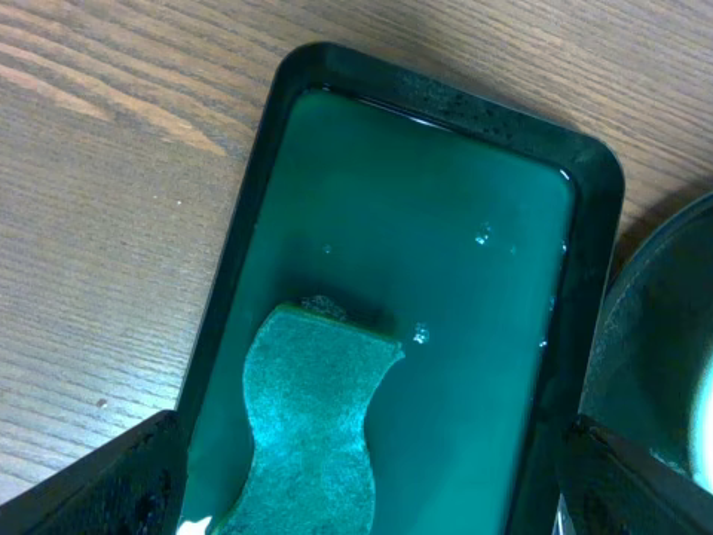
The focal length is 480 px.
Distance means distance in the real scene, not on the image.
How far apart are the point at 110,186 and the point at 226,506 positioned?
0.562 ft

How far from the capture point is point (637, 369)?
283mm

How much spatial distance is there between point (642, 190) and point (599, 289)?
0.311 ft

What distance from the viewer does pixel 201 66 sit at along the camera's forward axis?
260mm

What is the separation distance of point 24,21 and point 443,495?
329 mm

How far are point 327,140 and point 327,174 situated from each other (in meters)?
0.019

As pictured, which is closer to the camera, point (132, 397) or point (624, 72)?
point (132, 397)

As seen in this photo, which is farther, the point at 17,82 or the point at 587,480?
the point at 17,82

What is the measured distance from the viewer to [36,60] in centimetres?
24.8

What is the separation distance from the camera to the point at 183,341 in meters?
0.249

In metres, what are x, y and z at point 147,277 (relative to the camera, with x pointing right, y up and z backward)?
(-0.106, -0.005, -0.249)

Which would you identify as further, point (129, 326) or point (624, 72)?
point (624, 72)

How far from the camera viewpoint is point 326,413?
22.7 cm

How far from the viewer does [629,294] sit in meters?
0.284

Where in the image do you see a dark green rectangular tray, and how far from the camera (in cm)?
(430,195), 26.9 cm

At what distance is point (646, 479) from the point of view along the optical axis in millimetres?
66

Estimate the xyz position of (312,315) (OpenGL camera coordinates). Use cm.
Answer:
(-2.1, -2.3, -23.1)

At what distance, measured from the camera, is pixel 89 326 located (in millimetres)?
243

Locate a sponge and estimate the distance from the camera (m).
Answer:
[312, 424], 0.226 m
